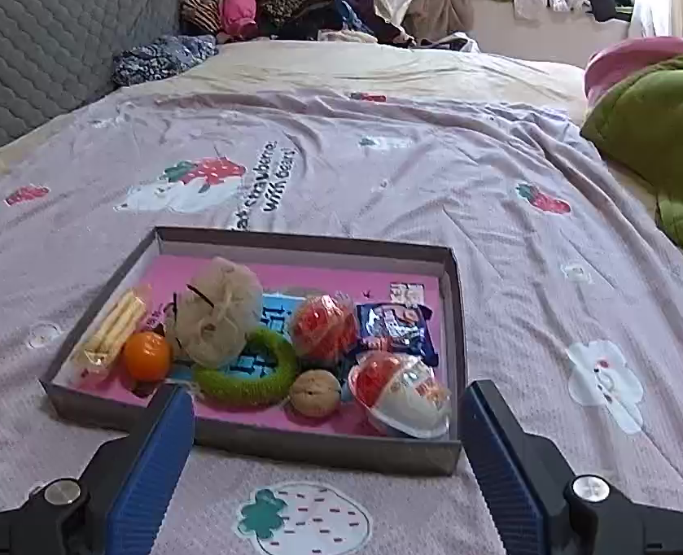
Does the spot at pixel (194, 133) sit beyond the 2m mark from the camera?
no
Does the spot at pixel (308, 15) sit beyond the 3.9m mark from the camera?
no
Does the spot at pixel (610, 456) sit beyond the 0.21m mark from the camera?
yes
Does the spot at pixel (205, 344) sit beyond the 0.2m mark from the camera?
yes
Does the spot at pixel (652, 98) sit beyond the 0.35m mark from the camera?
yes
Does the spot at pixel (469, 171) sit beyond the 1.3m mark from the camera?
no
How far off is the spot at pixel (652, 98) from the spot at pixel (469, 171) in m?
I'd say 0.324m.
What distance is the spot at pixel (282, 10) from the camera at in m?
Estimated at 1.732m.
